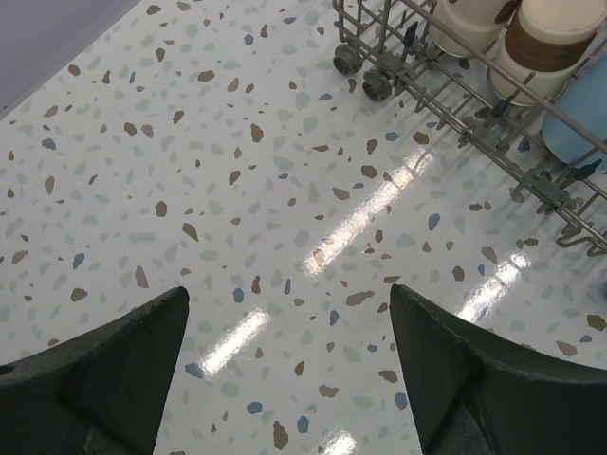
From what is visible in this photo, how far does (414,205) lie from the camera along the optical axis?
40.2 cm

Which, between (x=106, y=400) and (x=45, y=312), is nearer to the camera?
(x=106, y=400)

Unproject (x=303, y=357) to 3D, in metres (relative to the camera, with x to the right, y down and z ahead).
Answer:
(-0.006, 0.130, 0.378)

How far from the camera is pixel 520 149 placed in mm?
407

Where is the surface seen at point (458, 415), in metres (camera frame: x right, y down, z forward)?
(0.035, 0.043, 0.086)

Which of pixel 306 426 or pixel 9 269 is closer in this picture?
pixel 306 426

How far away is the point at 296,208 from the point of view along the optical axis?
1.347 ft

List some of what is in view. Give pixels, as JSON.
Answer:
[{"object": "rack", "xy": [455, 114]}]

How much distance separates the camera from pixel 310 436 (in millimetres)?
362

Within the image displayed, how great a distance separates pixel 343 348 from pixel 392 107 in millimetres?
274

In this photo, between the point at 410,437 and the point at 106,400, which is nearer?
the point at 106,400

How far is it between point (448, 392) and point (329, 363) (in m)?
0.299

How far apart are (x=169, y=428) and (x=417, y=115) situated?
43.1 cm

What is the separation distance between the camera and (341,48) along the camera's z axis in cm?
41.1

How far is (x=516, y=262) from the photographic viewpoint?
38.2cm

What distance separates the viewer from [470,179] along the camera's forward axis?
404 mm

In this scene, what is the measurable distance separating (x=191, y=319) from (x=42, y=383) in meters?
0.343

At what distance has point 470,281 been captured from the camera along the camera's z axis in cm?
38.2
